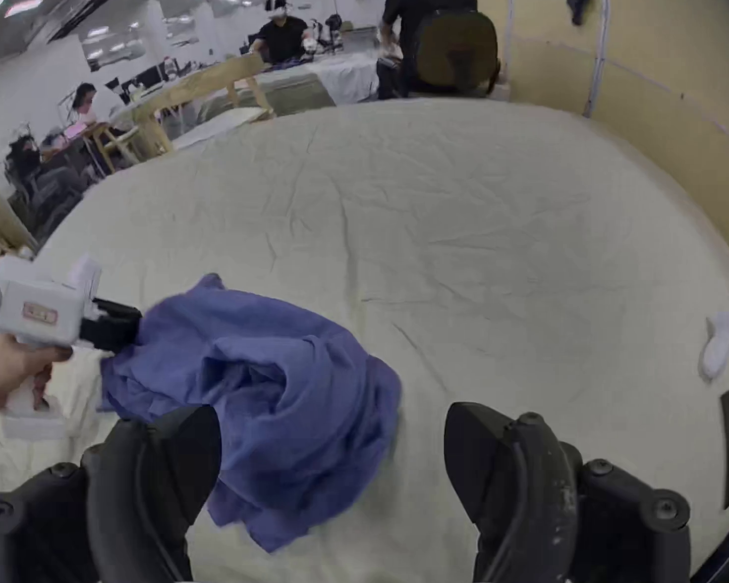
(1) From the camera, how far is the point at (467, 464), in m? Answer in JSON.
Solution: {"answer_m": 0.082}
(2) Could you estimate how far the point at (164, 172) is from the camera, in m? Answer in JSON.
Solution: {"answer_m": 0.622}
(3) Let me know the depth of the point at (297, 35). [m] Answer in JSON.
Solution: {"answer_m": 1.953}
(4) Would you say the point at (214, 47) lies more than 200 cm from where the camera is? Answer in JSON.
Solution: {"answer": true}
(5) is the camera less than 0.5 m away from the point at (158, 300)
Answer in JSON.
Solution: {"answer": true}
